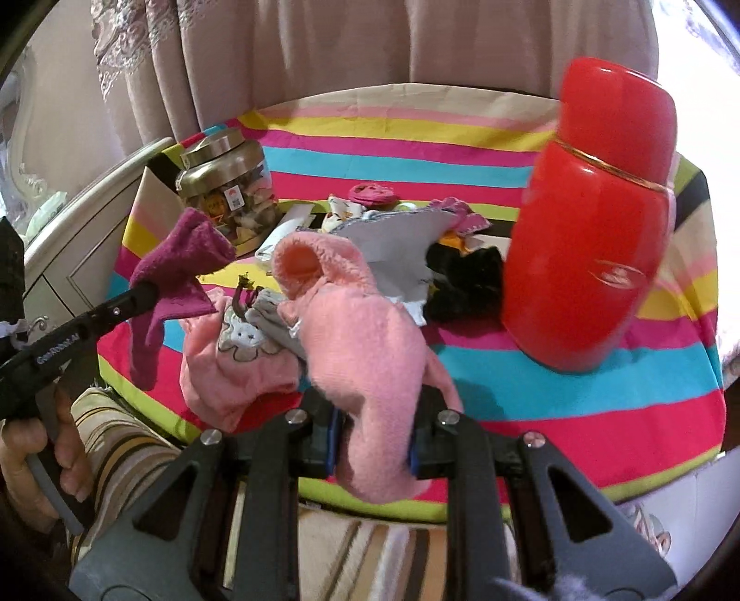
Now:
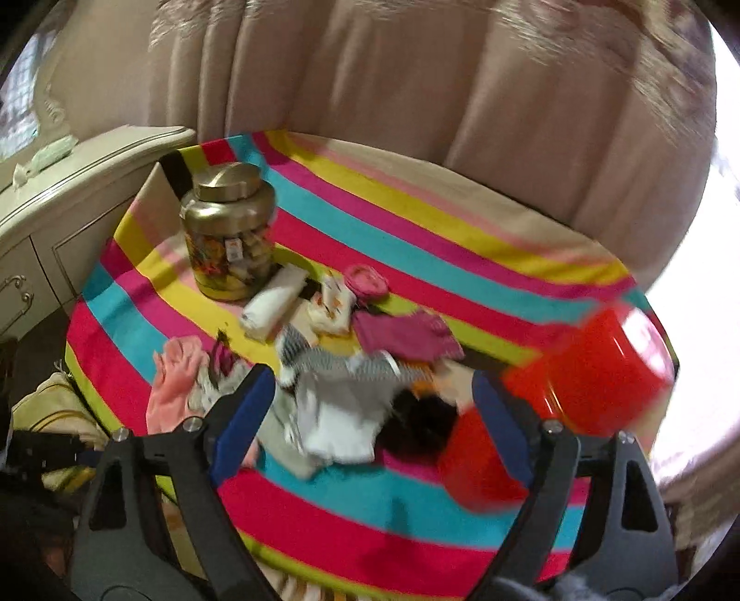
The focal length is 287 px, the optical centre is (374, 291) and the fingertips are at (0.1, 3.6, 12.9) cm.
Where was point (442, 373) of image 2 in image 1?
[476, 244]
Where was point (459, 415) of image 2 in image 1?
[505, 262]
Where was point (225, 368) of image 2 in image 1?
[250, 301]
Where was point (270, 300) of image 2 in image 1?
[282, 230]
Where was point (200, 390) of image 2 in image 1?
[229, 328]
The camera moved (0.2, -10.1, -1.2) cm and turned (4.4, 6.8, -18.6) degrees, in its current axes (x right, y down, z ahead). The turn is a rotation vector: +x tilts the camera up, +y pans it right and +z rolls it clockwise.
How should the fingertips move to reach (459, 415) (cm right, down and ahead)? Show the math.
Same point in image 1: (505, 262)
Lens distortion: too large to triangulate
Depth: about 25.8 cm
Right of the camera: about 8.5 cm
Down from the camera: about 12.5 cm
Offset = (right, down, depth) - fingertips = (8.5, 12.5, 25.8) - (0.1, 3.6, 12.9) = (8.4, 8.9, 12.9) cm
Between the fingers? no
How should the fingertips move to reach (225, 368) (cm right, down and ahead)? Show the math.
Same point in image 1: (250, 301)
Lens distortion: too large to triangulate
Depth: about 29.6 cm
Right of the camera: about -17.5 cm
Down from the camera: about 9.1 cm
Offset = (right, down, depth) - fingertips = (-17.5, 9.1, 29.6) - (0.1, 3.6, 12.9) = (-17.6, 5.5, 16.7) cm
Between the fingers? no
